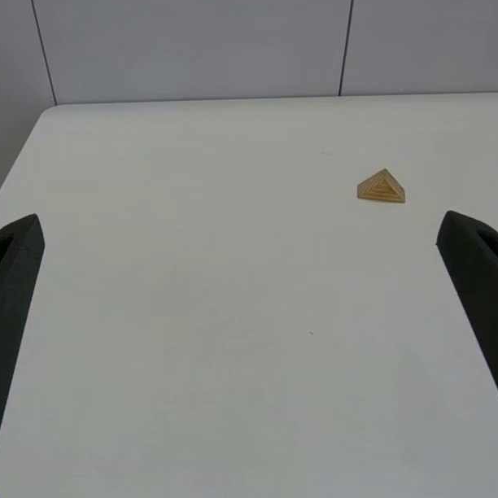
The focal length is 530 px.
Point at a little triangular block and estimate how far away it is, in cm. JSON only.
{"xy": [382, 189], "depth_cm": 53.8}
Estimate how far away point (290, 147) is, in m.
0.62
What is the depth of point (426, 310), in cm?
42.9
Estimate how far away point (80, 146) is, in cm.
63.4
